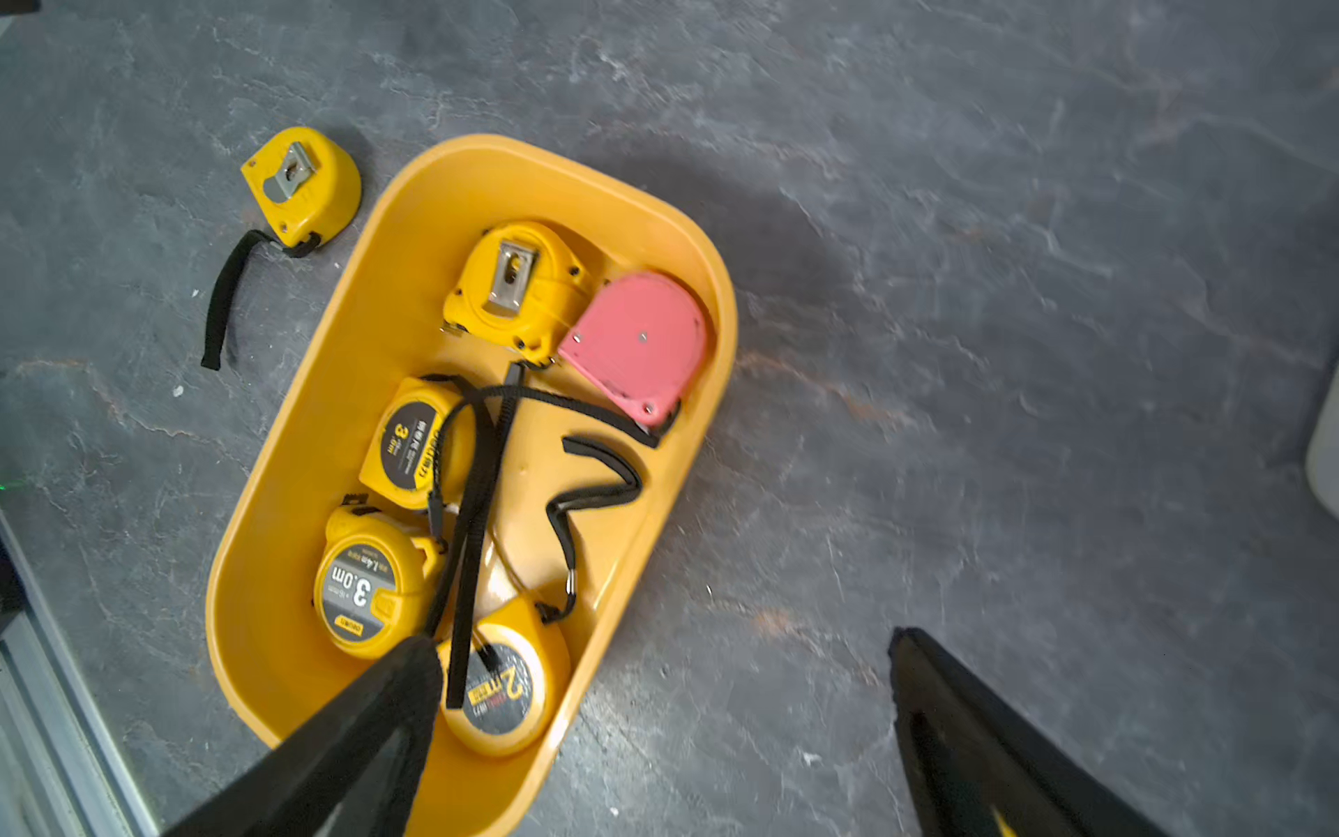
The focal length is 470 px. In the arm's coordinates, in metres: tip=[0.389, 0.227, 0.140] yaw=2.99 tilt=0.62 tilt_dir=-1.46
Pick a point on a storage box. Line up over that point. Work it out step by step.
Storage box: at (319, 434)
Spot straight below the gripper: (711, 559)
Offset right in the image ≈ -0.174 m
Offset up in the image ≈ 0.051 m
Image right, in the arm's axes = (cos(yaw), sin(yaw)) = (cos(2.99), sin(2.99)) = (-0.989, 0.151)
Image up, in the arm's axes = (-sin(yaw), cos(yaw)) = (-0.151, -0.989)
Move = offset right * image right + offset up * image up = -0.174 * (-0.989, 0.151) + 0.051 * (-0.151, -0.989) = (0.164, -0.077) m
Goal = tip + move = (0.389, 0.227) + (0.164, -0.077) = (0.553, 0.150) m
Length of the move = sqrt(0.164^2 + (-0.077)^2) = 0.181 m
Lined up to begin with (within 0.02 m)? 0.181 >= 0.02, so no
